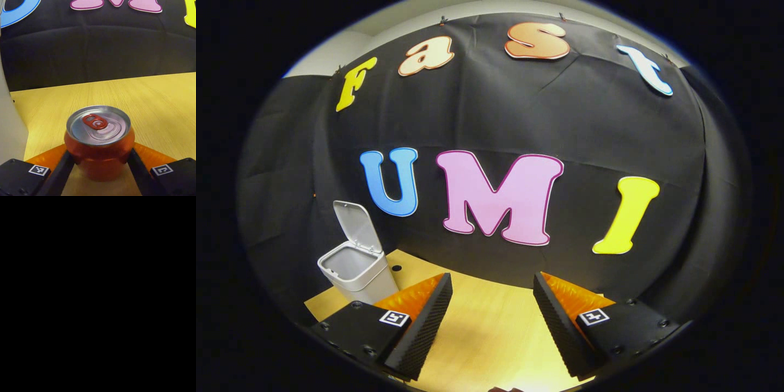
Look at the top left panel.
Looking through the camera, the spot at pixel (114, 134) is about 9 cm away.
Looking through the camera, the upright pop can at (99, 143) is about 9 cm away.
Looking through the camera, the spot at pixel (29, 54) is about 37 cm away.
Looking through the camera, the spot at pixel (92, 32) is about 35 cm away.
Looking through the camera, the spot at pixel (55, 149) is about 12 cm away.
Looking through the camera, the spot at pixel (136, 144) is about 13 cm away.
